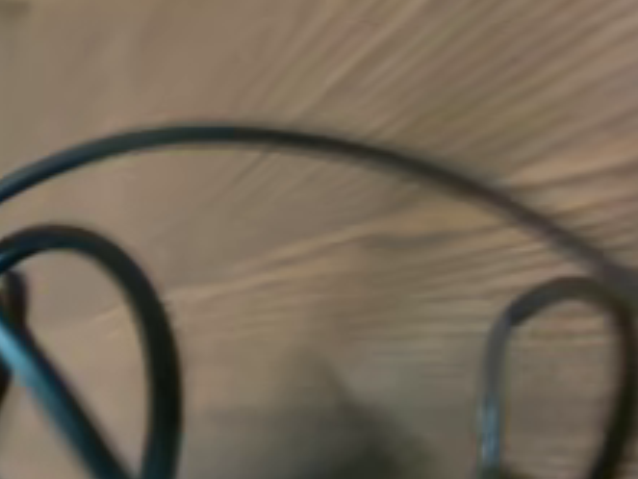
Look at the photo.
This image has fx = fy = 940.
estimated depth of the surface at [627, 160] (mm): 292
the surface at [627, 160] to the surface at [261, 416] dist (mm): 235
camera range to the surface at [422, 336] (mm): 366
